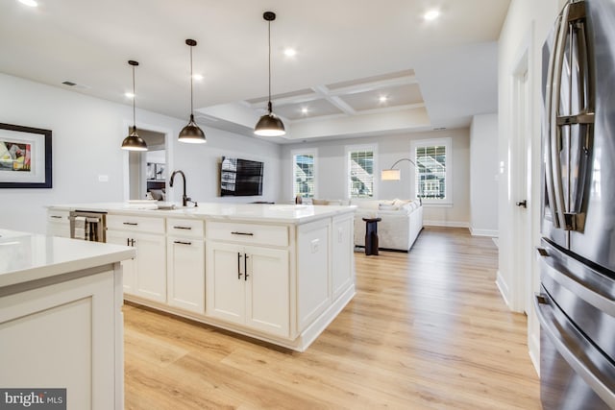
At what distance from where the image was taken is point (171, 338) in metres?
2.21

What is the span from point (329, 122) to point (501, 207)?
582 centimetres

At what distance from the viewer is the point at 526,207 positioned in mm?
2395

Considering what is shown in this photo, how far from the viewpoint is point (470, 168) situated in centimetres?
738

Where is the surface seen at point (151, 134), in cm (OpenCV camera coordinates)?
(-389, -175, 753)

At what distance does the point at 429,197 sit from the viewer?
330 inches

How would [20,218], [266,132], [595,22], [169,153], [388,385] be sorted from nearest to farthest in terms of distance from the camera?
[595,22]
[388,385]
[266,132]
[20,218]
[169,153]

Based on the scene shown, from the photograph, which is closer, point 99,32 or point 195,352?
point 195,352

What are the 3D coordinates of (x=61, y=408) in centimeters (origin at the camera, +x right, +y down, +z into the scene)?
(-68, 57, 84)

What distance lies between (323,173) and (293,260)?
25.6ft

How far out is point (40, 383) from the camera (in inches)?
31.6

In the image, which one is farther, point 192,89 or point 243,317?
point 192,89

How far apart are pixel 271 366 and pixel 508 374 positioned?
139cm

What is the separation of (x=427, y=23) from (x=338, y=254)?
235 cm

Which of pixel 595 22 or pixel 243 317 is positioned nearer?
pixel 595 22

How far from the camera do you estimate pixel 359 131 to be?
7.97 meters

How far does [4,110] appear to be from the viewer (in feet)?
12.9

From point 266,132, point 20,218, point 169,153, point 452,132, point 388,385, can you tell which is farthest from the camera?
point 452,132

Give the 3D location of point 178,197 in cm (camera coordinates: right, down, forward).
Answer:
(-276, -16, 646)

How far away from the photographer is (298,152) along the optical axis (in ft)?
32.5

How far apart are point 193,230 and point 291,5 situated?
208 centimetres

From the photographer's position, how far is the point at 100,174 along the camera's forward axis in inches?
194

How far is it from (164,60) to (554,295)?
164 inches
